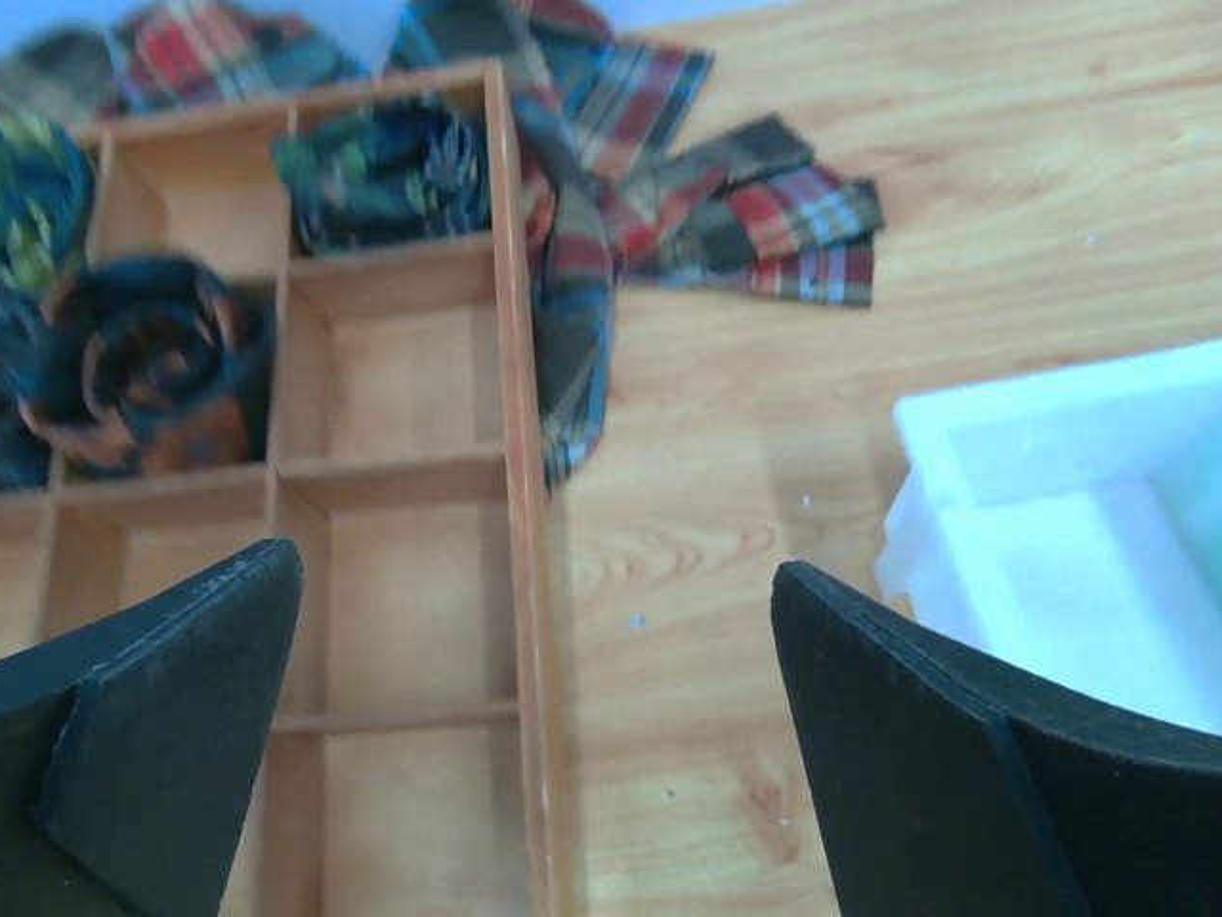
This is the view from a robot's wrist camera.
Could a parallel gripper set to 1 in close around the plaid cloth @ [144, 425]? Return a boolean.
False
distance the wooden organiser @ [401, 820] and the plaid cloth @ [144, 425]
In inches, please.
6.2 in
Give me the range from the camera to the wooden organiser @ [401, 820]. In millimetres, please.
282 mm
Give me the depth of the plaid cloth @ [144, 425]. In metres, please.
0.267 m
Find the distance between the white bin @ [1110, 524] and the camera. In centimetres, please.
30.1 cm
